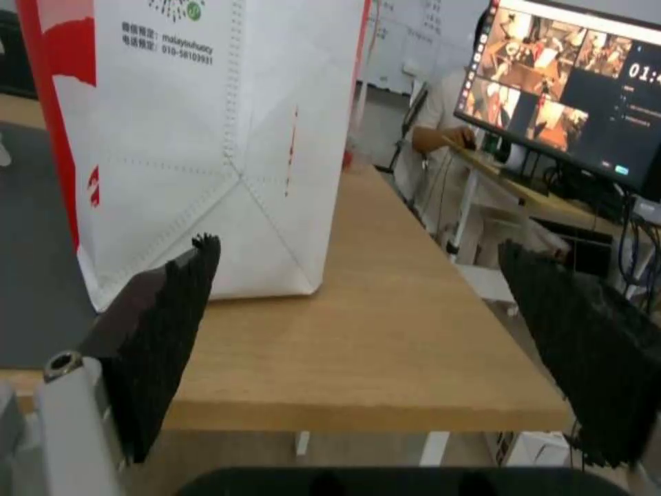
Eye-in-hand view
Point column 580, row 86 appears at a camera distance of 1.106 m.
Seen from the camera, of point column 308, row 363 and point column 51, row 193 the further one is point column 51, row 193.
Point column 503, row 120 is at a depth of 1.228 m.
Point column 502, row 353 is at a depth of 0.390 m.
